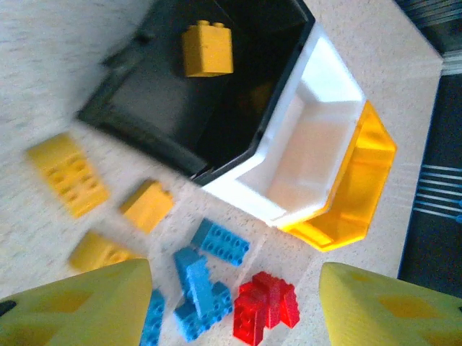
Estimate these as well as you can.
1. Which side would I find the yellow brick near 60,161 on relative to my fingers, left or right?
left
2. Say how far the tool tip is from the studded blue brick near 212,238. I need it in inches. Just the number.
8.0
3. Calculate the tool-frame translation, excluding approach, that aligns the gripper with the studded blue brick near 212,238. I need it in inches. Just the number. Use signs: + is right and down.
[-0.9, 4.8]
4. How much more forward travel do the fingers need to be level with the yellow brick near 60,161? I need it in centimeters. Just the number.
11.1
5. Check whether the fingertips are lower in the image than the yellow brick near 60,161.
yes
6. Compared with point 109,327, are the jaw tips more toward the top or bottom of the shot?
top
